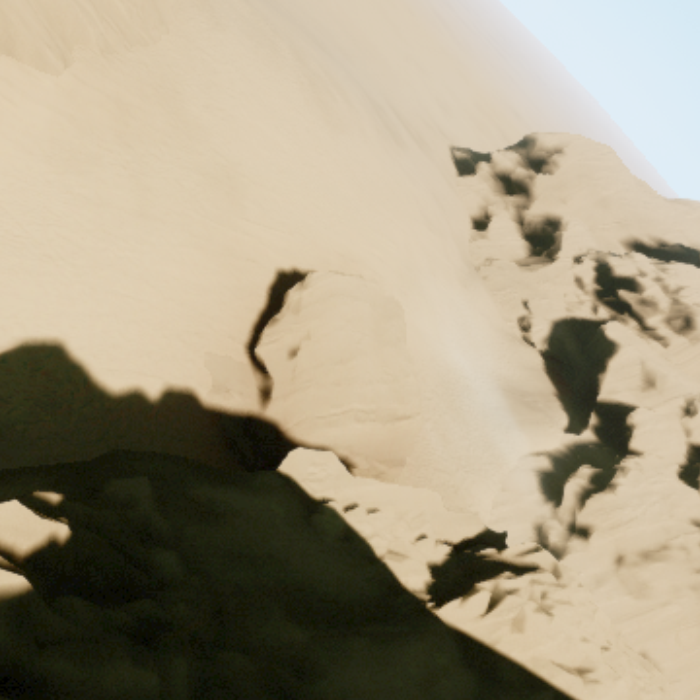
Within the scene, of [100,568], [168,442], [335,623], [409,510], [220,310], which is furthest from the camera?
[220,310]

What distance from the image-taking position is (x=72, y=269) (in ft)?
75.6

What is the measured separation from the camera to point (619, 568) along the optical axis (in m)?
35.6

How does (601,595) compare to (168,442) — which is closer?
(168,442)

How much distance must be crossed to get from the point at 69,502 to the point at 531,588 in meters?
12.8

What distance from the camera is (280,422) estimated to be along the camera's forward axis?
26.8 meters

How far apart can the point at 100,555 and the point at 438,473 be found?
96.3ft

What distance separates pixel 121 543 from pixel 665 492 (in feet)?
128

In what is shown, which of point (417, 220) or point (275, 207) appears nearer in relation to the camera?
point (275, 207)

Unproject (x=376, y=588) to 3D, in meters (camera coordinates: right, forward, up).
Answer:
(0.60, 15.70, -5.80)

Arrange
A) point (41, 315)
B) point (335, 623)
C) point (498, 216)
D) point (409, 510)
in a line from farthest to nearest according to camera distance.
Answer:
1. point (498, 216)
2. point (41, 315)
3. point (409, 510)
4. point (335, 623)

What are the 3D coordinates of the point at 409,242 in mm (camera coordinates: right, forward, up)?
(4387, 47160, 8353)

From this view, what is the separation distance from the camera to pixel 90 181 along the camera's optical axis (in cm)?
2485

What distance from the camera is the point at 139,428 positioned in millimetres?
23069

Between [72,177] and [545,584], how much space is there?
22317 millimetres

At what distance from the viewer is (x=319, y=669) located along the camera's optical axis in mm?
11770

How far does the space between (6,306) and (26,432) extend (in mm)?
4568

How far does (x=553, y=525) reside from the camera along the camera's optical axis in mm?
38117

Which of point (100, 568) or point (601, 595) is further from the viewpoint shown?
point (601, 595)

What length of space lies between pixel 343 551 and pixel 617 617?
78.5 feet

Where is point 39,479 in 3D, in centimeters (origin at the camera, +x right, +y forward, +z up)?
(-595, 1176, -243)

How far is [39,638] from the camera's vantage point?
6.51 m

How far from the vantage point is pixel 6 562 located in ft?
21.7
